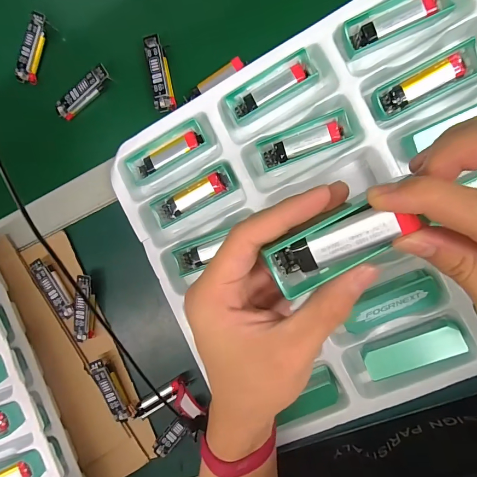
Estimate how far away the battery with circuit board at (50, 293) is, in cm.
35.4
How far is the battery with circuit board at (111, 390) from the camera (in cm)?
34.6
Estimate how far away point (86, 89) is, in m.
0.337
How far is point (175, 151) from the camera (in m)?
0.312
